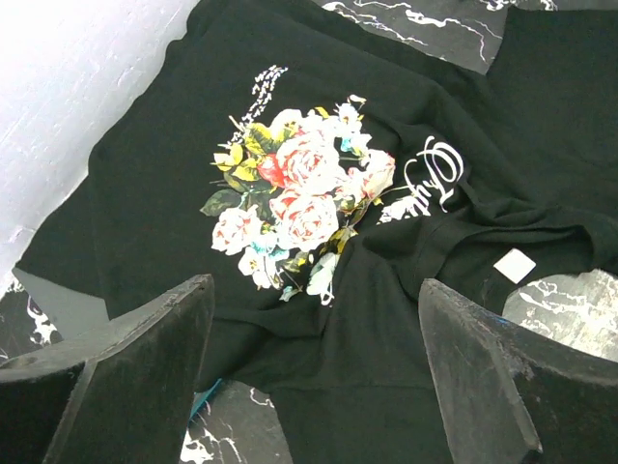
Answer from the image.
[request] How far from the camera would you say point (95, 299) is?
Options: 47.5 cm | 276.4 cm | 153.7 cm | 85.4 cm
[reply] 47.5 cm
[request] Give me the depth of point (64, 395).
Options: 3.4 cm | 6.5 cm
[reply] 6.5 cm
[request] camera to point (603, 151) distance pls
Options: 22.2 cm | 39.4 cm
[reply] 39.4 cm
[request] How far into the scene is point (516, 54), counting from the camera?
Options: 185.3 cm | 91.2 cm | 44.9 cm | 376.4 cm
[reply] 44.9 cm
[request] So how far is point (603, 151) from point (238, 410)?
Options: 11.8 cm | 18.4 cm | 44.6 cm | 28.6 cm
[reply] 44.6 cm
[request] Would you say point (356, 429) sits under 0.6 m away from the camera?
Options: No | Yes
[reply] Yes
